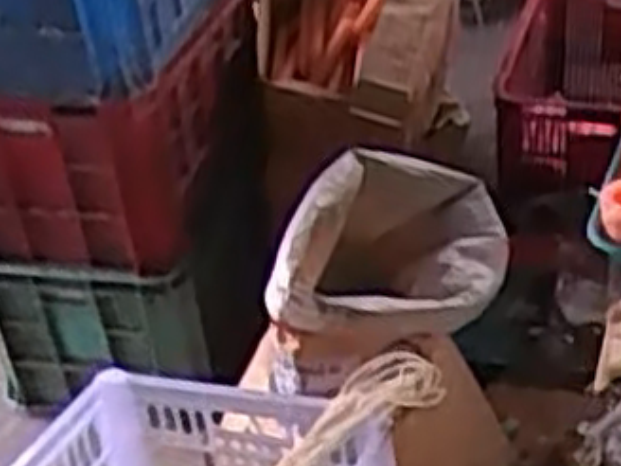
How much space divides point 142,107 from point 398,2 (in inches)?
16.87

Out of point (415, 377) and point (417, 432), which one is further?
point (417, 432)

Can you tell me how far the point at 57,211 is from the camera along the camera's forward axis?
173.3 centimetres

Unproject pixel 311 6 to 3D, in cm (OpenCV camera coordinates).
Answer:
(0.2, -35.6, 210.1)

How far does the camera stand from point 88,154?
1.669 metres

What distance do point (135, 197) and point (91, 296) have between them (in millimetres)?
188

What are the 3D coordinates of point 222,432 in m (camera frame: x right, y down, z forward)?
(-0.075, 0.173, 1.178)

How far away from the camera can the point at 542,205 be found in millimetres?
1973

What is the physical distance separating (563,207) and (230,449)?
919 millimetres

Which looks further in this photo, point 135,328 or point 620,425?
point 135,328

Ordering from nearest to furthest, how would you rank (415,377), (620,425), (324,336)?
(620,425) → (415,377) → (324,336)

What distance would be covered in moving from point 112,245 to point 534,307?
0.598m

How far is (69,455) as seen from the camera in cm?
118.6

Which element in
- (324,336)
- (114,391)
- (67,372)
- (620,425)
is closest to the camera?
(620,425)

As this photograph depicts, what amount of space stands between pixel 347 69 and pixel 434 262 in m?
0.351

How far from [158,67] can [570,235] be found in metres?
0.688

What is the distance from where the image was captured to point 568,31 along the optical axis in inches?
85.84

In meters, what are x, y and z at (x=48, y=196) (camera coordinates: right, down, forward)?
(-0.327, -0.047, 1.720)

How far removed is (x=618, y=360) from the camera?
1.026 meters

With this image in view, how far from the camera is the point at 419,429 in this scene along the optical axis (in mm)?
1645

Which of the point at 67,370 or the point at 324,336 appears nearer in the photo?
the point at 324,336

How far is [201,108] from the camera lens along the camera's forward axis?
5.914ft

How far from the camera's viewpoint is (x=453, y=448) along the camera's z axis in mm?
1709
